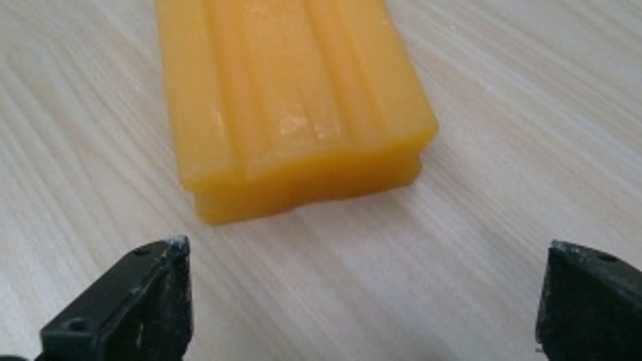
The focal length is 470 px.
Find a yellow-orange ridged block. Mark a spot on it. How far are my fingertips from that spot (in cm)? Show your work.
Where the fingertips would meet: at (355, 255), depth ~ 11.2 cm
Yellow-orange ridged block: at (301, 120), depth ~ 12.6 cm
Forward = object depth - fingertip depth = 12.6 - 11.2 = 1.4 cm
Right of the fingertips ~ -1.4 cm
Down from the fingertips ~ -3.6 cm
Distance = sqrt(forward**2 + right**2 + down**2) = sqrt(1.4**2 + (-1.4)**2 + (-3.6)**2) = 4.1 cm
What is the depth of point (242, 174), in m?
0.12
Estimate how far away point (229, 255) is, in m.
0.14
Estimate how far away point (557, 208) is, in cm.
14.8
